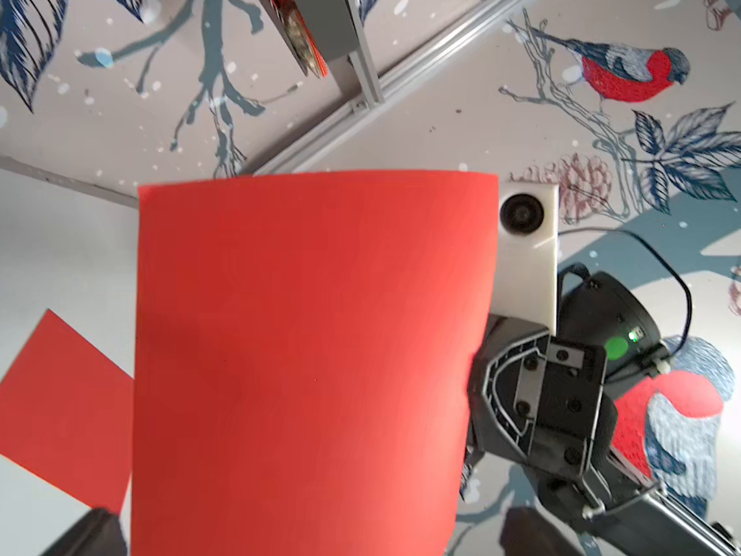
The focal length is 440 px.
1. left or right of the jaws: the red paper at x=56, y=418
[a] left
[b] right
[a]
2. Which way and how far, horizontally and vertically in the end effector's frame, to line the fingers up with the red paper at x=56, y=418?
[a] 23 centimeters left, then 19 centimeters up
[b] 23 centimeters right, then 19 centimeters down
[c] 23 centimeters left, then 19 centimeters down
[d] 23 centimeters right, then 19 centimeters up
[c]
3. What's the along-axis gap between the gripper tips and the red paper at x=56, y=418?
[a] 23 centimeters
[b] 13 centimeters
[a]
